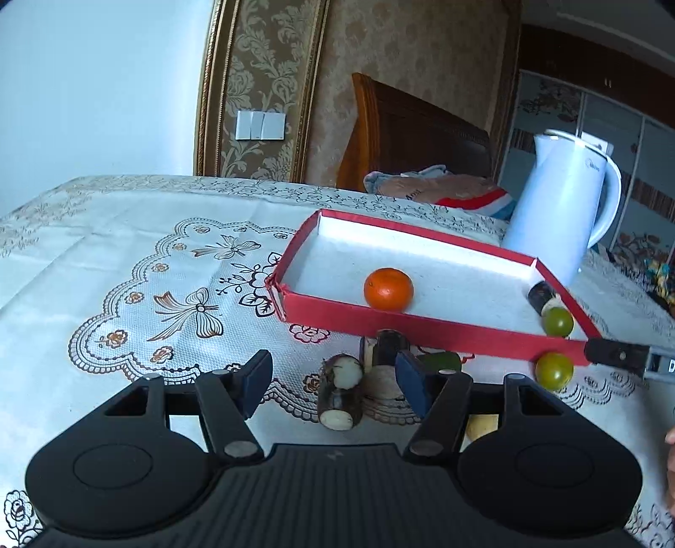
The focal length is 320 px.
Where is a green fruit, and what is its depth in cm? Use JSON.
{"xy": [554, 369], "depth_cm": 20.0}
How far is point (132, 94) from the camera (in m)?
0.593
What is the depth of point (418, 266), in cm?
36.2
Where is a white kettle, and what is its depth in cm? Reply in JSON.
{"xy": [554, 225], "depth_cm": 38.7}
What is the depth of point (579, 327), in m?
0.269
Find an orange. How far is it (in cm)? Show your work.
Location: (387, 288)
Opposite edges: (363, 286), (413, 292)
Span in the image = √((413 - 363)² + (292 - 286)²) = 50 px
Physical span ≈ 4.3 cm
Depth = focal length × physical span / span in the image = 320 × 4.3 / 50 = 27.5 cm
